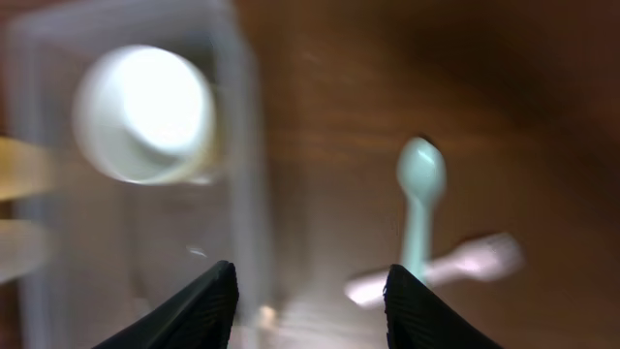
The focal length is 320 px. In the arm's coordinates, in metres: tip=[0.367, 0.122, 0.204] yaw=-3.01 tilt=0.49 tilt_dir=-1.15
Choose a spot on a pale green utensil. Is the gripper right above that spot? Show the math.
Pale green utensil: pixel (420, 170)
Going straight down, the gripper lands at: (341, 218)
Gap right in the picture: about 0.075 m
Gap up in the picture: about 0.048 m
Picture right, in the arm's axes = (cos(yaw), sin(yaw)) = (cos(-3.01), sin(-3.01)) = (-0.991, -0.131)
Picture up, in the arm's axes = (-sin(yaw), cos(yaw)) = (0.131, -0.991)
Move = gap right * picture right + gap up * picture up = 0.075 * (-0.991, -0.131) + 0.048 * (0.131, -0.991) = (-0.068, -0.057) m
Target = tip + move = (0.367, 0.122) + (-0.068, -0.057) = (0.299, 0.065) m
Distance to move = sqrt((-0.068)^2 + (-0.057)^2) = 0.089 m
Lined up (within 0.02 m)? 0.089 >= 0.02, so no
